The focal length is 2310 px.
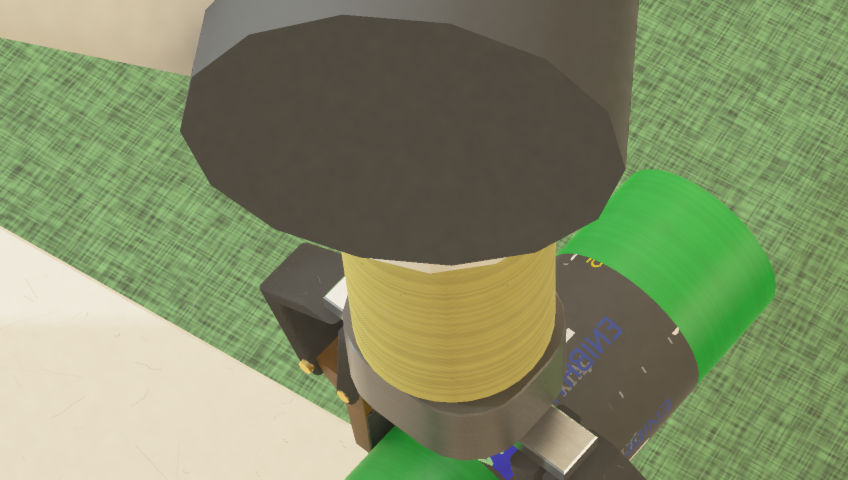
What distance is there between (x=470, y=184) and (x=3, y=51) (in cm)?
156.5

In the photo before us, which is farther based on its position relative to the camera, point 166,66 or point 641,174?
point 641,174

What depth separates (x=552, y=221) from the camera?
0.47 metres

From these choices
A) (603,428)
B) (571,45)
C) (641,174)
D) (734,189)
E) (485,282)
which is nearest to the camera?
(571,45)

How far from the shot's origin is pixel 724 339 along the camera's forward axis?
0.71 metres

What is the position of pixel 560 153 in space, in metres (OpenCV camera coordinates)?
(0.026, -0.017, 0.445)

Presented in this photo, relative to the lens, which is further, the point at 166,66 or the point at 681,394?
the point at 681,394

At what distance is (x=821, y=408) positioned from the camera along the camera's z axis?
1.79m

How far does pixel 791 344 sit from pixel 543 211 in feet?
4.55

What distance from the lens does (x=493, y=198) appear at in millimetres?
462

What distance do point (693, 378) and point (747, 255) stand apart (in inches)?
1.63

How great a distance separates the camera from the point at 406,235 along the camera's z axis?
1.568ft

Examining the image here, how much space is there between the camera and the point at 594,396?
0.68m

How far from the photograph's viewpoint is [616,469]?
0.61 m

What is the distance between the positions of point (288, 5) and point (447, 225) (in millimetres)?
71

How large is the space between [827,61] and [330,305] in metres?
1.39

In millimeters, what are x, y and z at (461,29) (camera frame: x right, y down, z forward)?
(7, -38, 415)

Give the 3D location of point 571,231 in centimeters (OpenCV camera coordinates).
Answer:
(3.0, -0.2, 46.9)

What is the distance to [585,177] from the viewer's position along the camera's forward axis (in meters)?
0.45

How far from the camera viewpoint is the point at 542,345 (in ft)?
1.93

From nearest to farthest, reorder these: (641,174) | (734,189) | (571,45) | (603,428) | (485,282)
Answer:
(571,45) → (485,282) → (603,428) → (641,174) → (734,189)

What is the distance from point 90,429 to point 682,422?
98.7cm

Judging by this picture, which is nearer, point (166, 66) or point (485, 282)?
point (166, 66)
